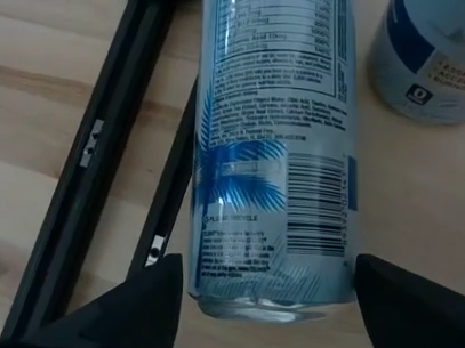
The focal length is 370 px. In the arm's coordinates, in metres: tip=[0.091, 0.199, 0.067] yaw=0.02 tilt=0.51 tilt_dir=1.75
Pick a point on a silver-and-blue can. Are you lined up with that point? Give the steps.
Silver-and-blue can: at (272, 171)
Where the gripper would land: (274, 272)
Offset right in the image ≈ 0.000 m
Offset up in the image ≈ 0.028 m
Image right, in the arm's axes = (cos(yaw), sin(yaw)) = (cos(0.02), sin(0.02)) = (1.000, 0.020)
Image up, in the arm's axes = (-sin(yaw), cos(yaw)) = (-0.020, 1.000)
Move = offset right * image right + offset up * image up = 0.000 * (1.000, 0.020) + 0.028 * (-0.020, 1.000) = (-0.001, 0.028) m
Target = tip + move = (0.091, 0.199) + (-0.001, 0.028) = (0.090, 0.227) m
Distance to move = sqrt((-0.001)^2 + 0.028^2) = 0.028 m
Lined up (within 0.02 m)? 0.028 >= 0.02, so no
